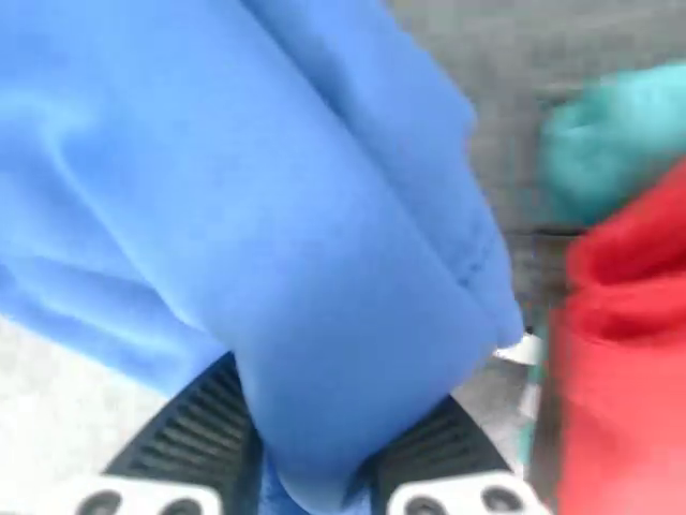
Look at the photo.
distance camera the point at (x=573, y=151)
13.9 centimeters
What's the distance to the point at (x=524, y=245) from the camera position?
17.2 centimeters
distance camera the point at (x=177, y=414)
9.1 centimeters
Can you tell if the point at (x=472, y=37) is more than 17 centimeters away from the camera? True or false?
False
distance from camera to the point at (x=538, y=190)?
16.1 centimeters
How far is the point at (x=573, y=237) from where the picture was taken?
16.8 centimeters
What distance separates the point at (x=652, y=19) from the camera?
13.2 centimeters
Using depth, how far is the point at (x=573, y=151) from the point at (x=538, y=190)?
2.3 centimeters
